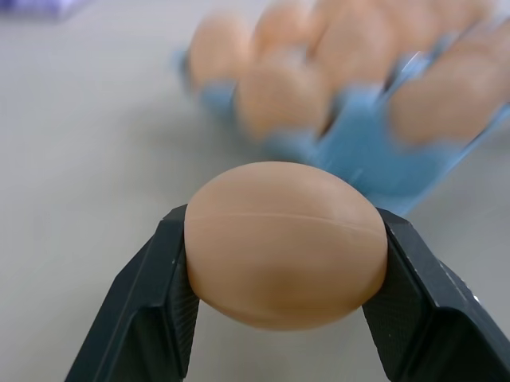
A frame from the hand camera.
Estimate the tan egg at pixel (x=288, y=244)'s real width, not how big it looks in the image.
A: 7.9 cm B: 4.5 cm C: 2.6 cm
B
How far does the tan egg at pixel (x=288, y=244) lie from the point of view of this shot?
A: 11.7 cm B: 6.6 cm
B
